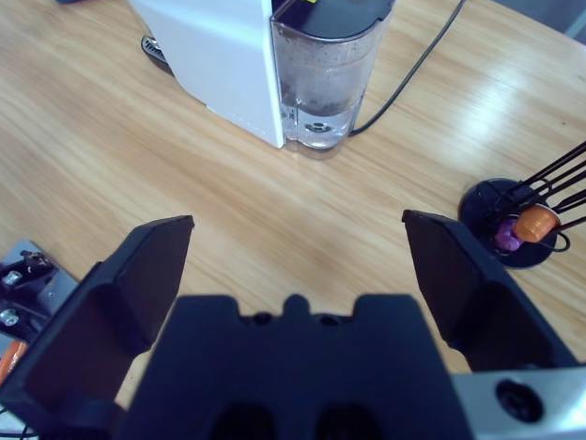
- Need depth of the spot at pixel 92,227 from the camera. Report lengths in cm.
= 34.4
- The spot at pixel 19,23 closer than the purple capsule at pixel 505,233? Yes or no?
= No.
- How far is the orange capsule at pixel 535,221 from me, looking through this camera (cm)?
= 25.0
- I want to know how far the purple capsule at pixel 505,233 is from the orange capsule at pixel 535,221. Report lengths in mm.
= 32
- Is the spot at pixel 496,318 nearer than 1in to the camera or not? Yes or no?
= No.
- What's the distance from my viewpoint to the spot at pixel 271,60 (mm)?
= 245
